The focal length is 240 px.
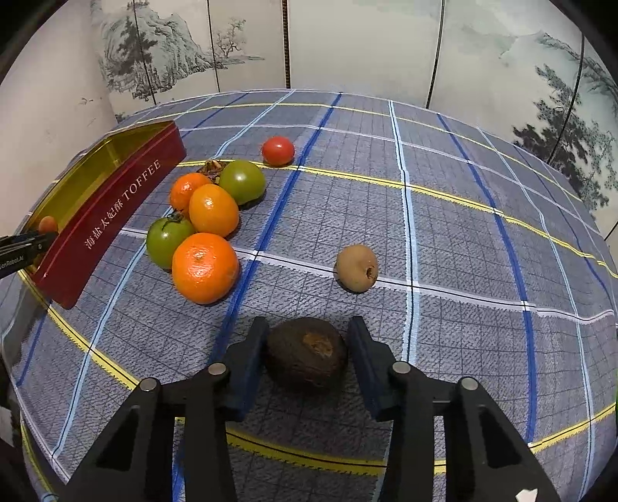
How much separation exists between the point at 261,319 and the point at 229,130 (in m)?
0.291

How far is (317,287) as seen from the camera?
0.466ft

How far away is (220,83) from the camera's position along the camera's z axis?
0.859 m

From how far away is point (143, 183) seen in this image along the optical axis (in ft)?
0.638

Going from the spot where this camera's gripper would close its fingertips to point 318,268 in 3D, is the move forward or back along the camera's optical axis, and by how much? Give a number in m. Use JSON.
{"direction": "forward", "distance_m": 0.021}

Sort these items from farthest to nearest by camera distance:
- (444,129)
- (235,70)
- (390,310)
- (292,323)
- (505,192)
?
(235,70), (444,129), (505,192), (390,310), (292,323)

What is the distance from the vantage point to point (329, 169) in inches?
8.49

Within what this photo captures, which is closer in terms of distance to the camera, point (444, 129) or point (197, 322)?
point (197, 322)

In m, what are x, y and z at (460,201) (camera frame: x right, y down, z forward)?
(0.151, -0.060, 0.193)

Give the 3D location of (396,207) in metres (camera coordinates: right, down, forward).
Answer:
(0.075, -0.046, 0.185)

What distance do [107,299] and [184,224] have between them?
9.4cm

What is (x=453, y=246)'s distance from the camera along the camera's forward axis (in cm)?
16.0

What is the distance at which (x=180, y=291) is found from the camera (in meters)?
0.121

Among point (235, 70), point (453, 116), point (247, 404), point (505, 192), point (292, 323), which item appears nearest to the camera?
point (247, 404)

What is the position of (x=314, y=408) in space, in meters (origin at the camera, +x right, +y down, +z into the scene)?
(0.004, 0.072, 0.101)

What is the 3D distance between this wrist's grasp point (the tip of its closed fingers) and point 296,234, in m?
0.068

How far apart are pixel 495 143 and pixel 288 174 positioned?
0.435 meters

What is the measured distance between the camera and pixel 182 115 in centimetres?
37.2

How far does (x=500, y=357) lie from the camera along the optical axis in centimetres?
10.7

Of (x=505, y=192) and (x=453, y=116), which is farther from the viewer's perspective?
(x=453, y=116)

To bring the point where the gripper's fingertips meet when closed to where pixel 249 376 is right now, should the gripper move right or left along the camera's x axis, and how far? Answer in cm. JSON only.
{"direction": "left", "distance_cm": 2.2}

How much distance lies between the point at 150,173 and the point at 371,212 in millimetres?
226

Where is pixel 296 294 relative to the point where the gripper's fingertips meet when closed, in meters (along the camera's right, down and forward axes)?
(-0.008, -0.017, 0.010)

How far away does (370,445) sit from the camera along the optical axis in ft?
0.290

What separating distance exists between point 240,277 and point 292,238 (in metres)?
0.046

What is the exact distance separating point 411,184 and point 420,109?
0.324 meters
